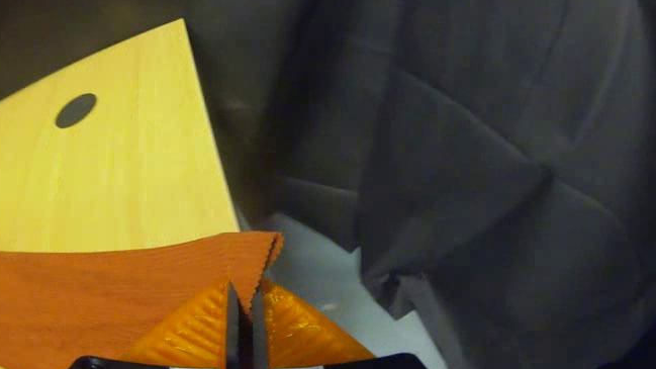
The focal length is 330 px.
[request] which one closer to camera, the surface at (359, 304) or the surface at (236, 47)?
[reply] the surface at (236, 47)
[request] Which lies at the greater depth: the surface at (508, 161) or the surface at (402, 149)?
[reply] the surface at (402, 149)
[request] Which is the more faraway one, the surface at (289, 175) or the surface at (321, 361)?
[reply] the surface at (289, 175)
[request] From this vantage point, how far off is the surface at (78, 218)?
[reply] 18.1 centimetres
